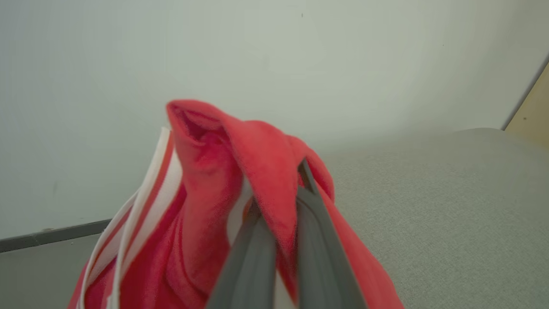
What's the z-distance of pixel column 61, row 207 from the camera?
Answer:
24.3 inches
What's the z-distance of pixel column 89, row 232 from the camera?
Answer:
27.2 inches
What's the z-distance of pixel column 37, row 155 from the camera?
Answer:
20.9 inches
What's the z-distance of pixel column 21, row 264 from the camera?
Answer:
24.1 inches
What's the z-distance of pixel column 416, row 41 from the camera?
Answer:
26.7 inches
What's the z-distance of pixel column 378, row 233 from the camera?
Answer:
13.0 inches
